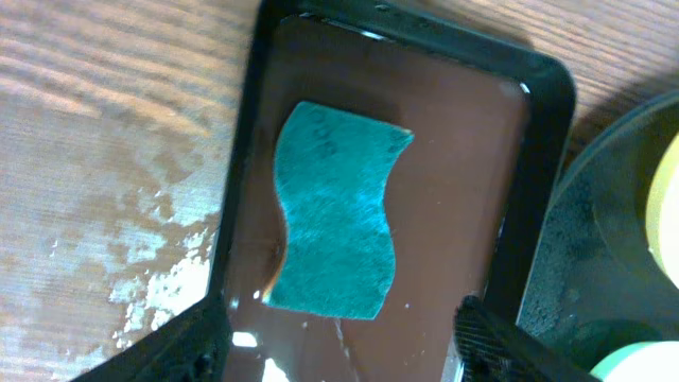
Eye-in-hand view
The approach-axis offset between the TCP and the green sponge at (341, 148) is 0.108m.
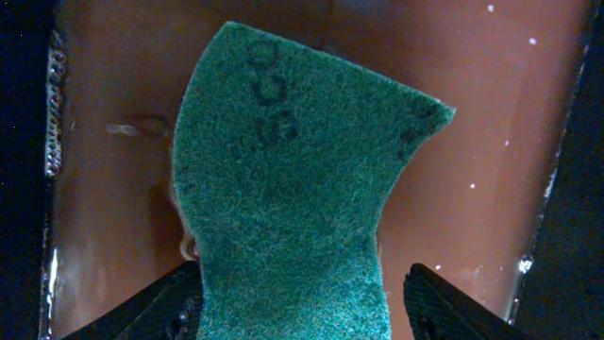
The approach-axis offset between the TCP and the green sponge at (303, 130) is 0.007m.
